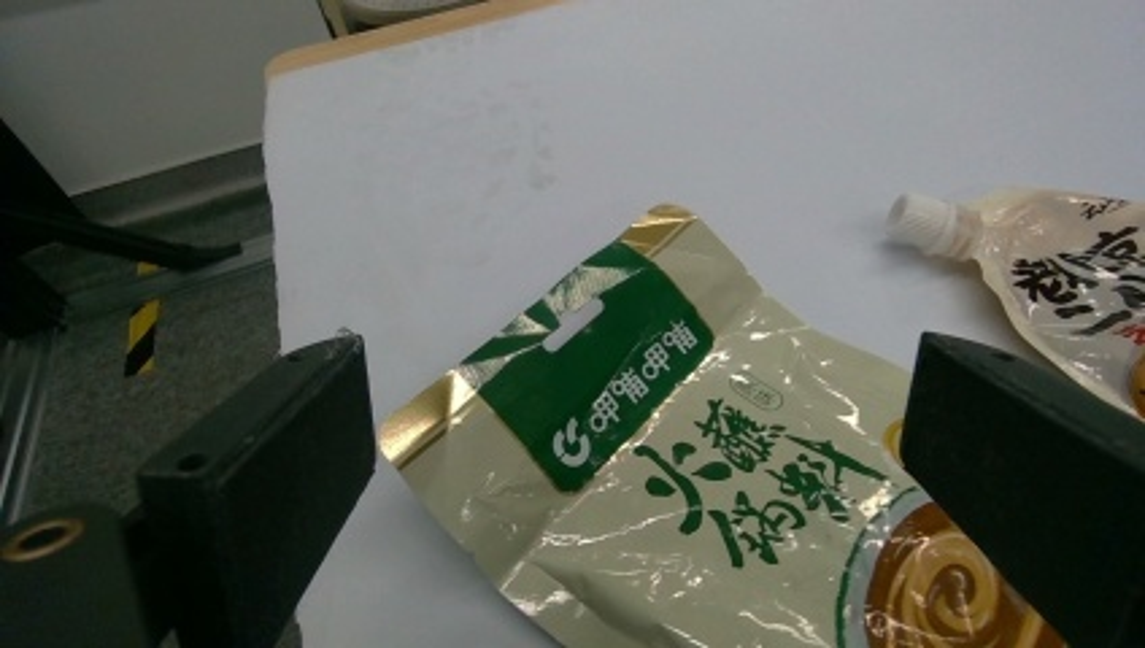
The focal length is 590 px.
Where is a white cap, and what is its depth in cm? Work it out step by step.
Position in the image: (924, 222)
Opposite edges: (922, 248), (935, 202)
Size in pixels = √((935 − 922)² + (248 − 202)²) = 48 px
Physical size ≈ 1.7 cm
Distance = focal length × physical size ÷ size in pixels = 590 × 1.7 ÷ 48 = 20.9 cm
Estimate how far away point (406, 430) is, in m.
0.152
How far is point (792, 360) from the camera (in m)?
0.194
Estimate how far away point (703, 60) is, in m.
0.329
